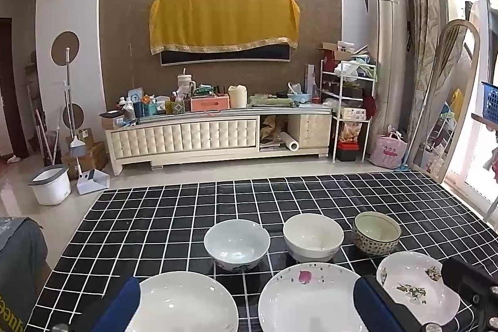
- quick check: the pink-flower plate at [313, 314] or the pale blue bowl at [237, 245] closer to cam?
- I'd say the pink-flower plate.
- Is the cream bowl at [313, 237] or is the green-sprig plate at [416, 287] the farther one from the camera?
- The cream bowl is the farther one.
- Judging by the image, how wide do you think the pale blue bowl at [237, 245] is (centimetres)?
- Looks like 11.1 centimetres.
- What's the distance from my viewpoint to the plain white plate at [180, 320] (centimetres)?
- 33.2 centimetres or so.
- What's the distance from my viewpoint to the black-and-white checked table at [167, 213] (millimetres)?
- 583 millimetres.
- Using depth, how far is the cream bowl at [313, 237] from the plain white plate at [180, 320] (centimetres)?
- Estimated: 29.0 centimetres.
